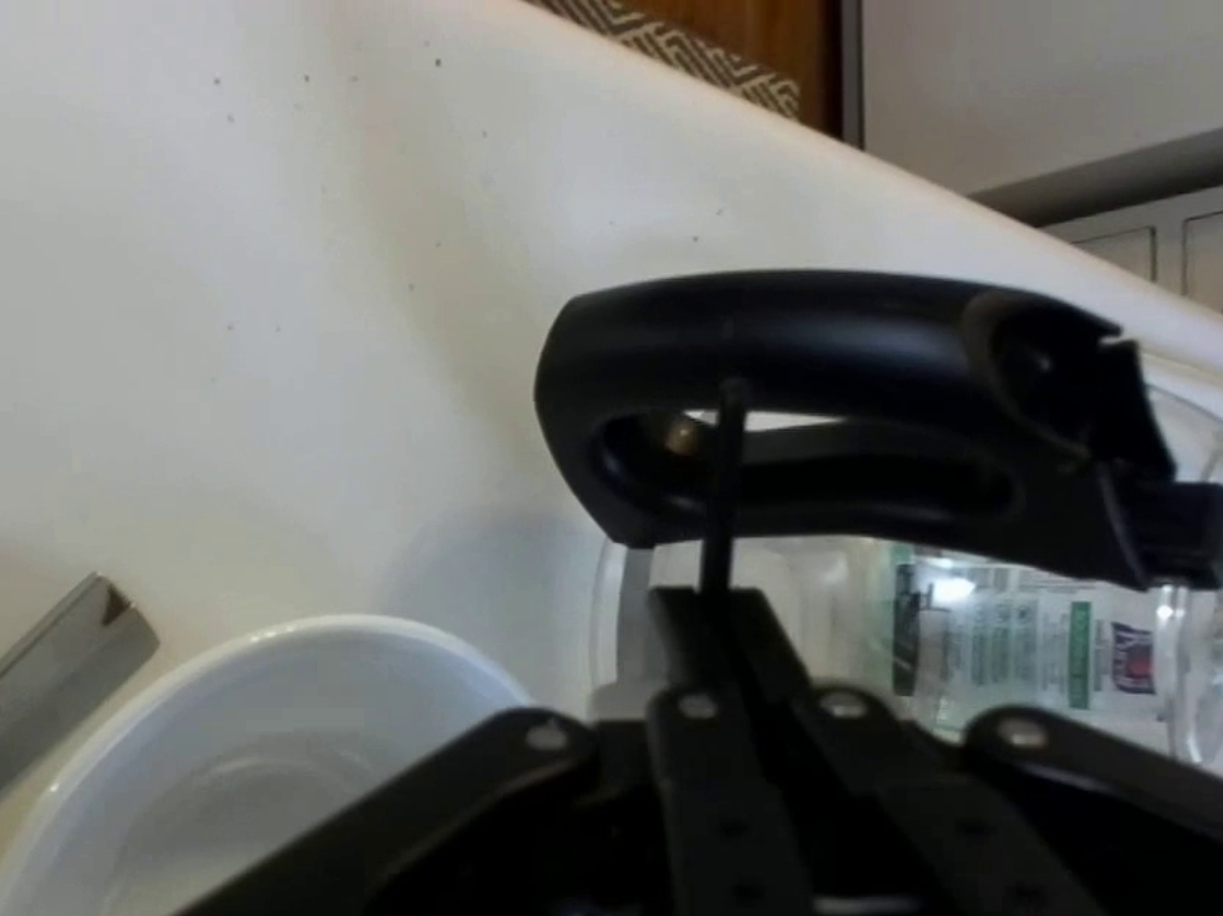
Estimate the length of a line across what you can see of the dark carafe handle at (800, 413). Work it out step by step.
Actual size ≈ 11.9 cm
Edges: (534, 391), (1164, 444)
Apparent size = sqrt((1164 - 534)^2 + (444 - 391)^2) = 632 px
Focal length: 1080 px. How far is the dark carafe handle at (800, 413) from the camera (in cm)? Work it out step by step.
Distance = focal length * actual size / apparent size = 1080 * 11.9 / 632 = 20.3 cm
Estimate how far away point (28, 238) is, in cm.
19.6
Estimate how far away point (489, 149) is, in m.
0.266
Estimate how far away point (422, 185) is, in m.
0.253
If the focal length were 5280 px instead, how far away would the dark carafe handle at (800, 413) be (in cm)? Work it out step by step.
Distance = focal length * actual size / apparent size = 5280 * 11.9 / 632 = 99.4 cm
